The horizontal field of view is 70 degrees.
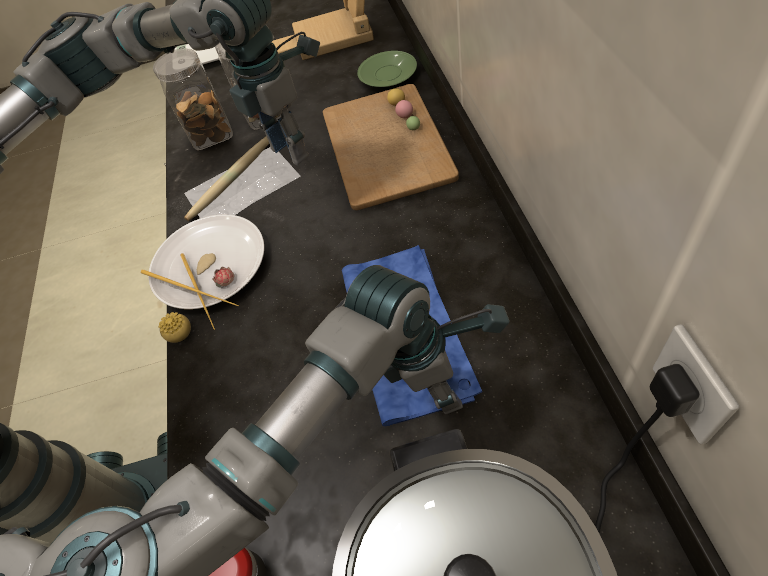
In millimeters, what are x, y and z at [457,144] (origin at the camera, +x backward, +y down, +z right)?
(-1028, -270, 138)

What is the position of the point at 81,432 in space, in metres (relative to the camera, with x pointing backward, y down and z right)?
(-1.712, 0.452, -0.946)

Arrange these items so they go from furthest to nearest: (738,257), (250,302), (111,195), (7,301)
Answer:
1. (111,195)
2. (7,301)
3. (250,302)
4. (738,257)

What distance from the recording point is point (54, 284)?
6.913ft

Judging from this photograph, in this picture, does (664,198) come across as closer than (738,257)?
No

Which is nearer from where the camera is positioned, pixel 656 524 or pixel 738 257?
pixel 738 257

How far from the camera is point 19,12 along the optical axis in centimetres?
265.6

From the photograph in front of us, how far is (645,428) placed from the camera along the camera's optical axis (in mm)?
575

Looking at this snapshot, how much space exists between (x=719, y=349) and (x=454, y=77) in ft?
2.402

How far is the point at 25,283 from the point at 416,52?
180.7cm

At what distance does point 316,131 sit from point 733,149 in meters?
0.868

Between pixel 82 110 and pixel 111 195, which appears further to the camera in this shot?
pixel 82 110

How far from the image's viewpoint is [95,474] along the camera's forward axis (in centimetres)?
97.6

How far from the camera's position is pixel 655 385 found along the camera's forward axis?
1.644ft

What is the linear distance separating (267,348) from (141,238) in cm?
159.3

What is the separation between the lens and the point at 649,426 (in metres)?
0.566

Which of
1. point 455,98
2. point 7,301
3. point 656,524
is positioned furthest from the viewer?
point 7,301

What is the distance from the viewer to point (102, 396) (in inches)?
69.97

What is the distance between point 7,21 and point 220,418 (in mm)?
2899

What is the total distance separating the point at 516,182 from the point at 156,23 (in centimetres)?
55.1

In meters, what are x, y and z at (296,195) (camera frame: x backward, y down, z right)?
(-1.015, -0.172, -0.162)

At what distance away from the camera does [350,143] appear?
105.4 cm

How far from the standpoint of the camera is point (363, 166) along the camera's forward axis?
39.79 inches
